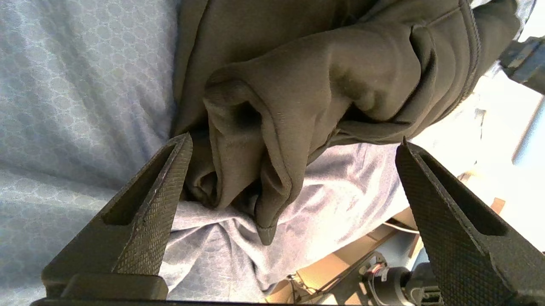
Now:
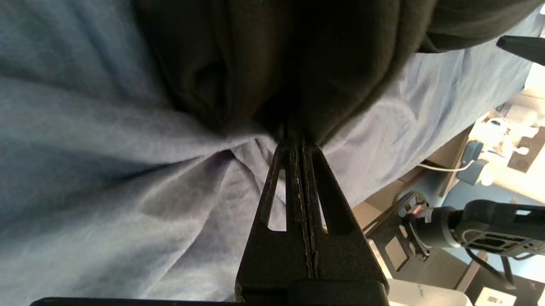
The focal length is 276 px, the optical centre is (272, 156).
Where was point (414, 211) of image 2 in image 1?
[373, 270]
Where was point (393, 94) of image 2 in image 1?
[341, 176]
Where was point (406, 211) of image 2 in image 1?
[366, 269]
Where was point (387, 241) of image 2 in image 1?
[347, 297]
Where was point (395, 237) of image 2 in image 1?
[355, 293]
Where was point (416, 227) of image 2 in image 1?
[374, 284]
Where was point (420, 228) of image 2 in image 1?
[378, 286]
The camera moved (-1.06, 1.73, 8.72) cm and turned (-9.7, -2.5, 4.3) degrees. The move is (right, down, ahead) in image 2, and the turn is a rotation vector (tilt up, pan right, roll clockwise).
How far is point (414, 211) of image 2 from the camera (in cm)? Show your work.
In image 1: (373, 270)
Lens distortion: small
Without the rotation = (373, 270) rotated by (9.7, 2.5, -4.3) degrees = (388, 212)
Disparity in x = 388 - 414 = -26 px
Pixels from centre = 388 - 272 = 116 px
Depth = (focal length * move right - pixels from centre * move ahead) / disparity = (276 * (-1.06) - 116 * 8.72) / (-26) = (-292.56 - 1011.52) / (-26) = -1304.08 / (-26) = 50.2 cm
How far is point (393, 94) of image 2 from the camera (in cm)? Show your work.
In image 1: (341, 176)
Lens distortion: small
Without the rotation = (341, 176) rotated by (9.7, 2.5, -4.3) degrees = (354, 123)
Disparity in x = 354 - 393 = -39 px
Pixels from centre = 354 - 272 = 82 px
Depth = (focal length * move right - pixels from centre * move ahead) / disparity = (276 * (-1.06) - 82 * 8.72) / (-39) = (-292.56 - 715.04) / (-39) = -1007.6 / (-39) = 25.8 cm
